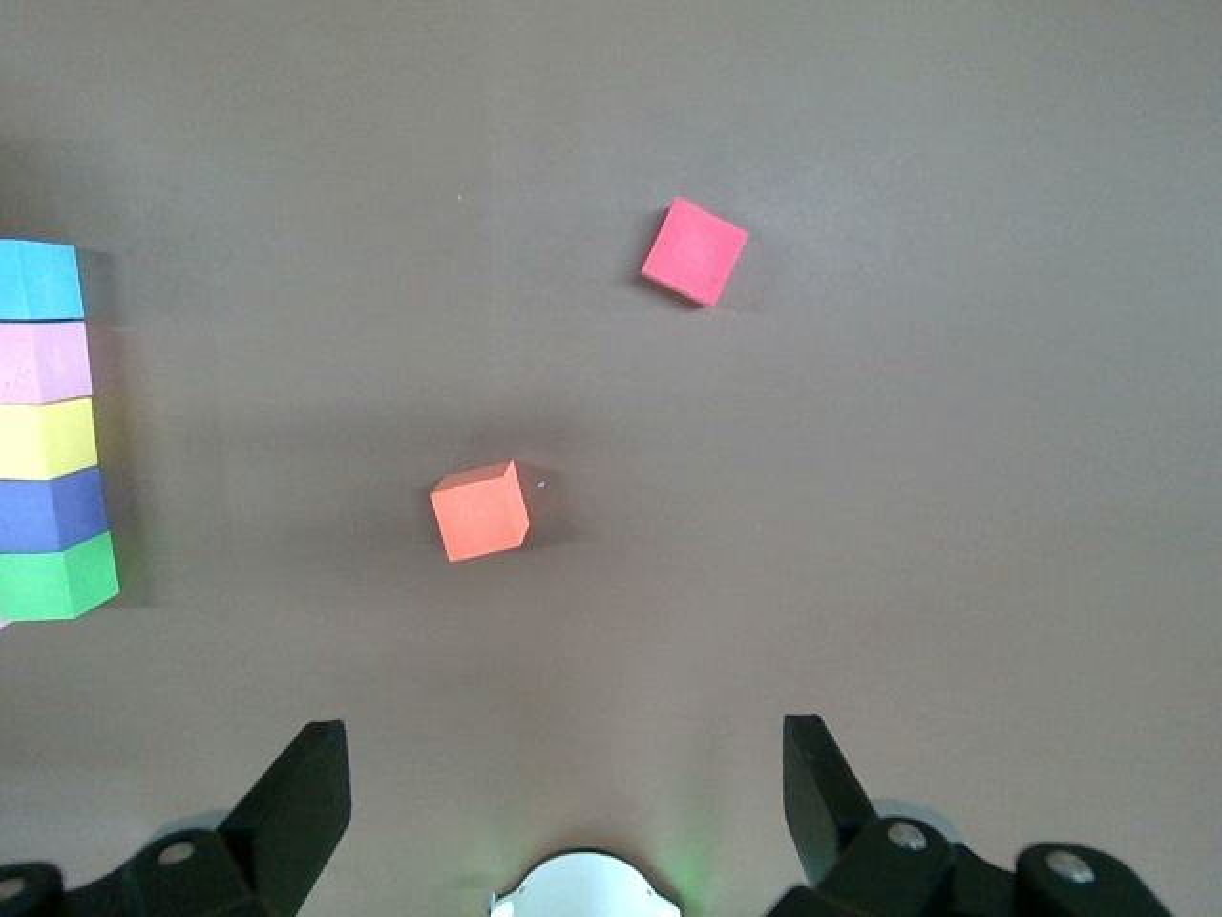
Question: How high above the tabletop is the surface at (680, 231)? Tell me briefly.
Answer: It's 56 mm up.

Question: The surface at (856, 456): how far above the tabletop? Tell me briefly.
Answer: It's 0 mm up.

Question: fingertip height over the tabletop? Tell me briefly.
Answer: The tips are 482 mm up.

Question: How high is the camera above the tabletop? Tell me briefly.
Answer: It's 630 mm up.

